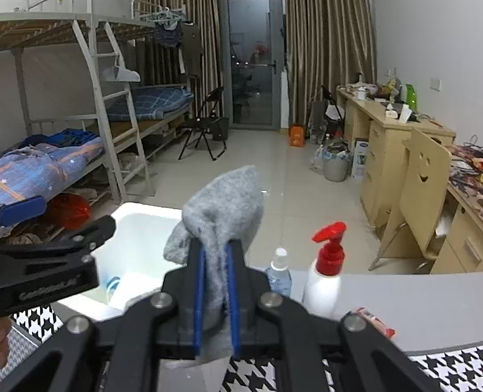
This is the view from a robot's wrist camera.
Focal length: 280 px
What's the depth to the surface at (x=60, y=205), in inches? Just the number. 61.9
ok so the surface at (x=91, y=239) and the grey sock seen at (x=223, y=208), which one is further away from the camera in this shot surface at (x=91, y=239)
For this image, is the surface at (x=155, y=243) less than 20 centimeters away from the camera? No
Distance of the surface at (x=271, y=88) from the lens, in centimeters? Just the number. 364.4
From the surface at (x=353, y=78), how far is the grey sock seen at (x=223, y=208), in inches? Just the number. 147.8
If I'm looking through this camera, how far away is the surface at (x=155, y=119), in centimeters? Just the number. 285.9
